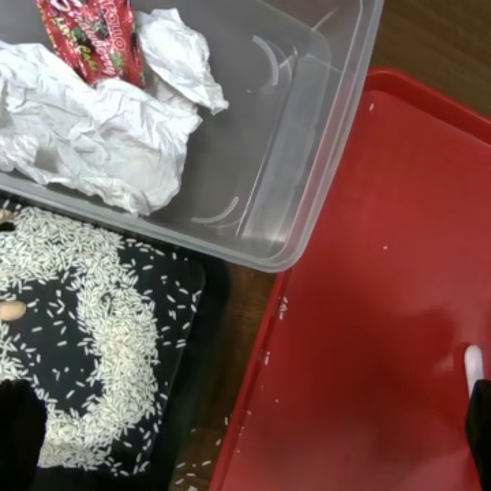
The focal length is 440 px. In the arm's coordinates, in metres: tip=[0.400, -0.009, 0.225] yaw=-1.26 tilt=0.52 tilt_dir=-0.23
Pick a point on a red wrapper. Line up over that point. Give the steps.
Red wrapper: at (89, 25)
Going straight down, the gripper lands at: (161, 288)
Offset right in the image ≈ -0.049 m
Offset up in the image ≈ 0.166 m
Image right, in the arm's axes = (cos(yaw), sin(yaw)) = (cos(-1.26), sin(-1.26)) = (0.306, -0.952)
Image up, in the arm's axes = (-sin(yaw), cos(yaw)) = (0.952, 0.306)
Move = offset right × image right + offset up × image up = -0.049 × (0.306, -0.952) + 0.166 × (0.952, 0.306) = (0.143, 0.097) m
New position = tip + move = (0.400, -0.009) + (0.143, 0.097) = (0.543, 0.088) m
Length of the move = √(0.143² + 0.097²) = 0.173 m
Lined up already (within 0.02 m)? 0.173 ≥ 0.02, so no
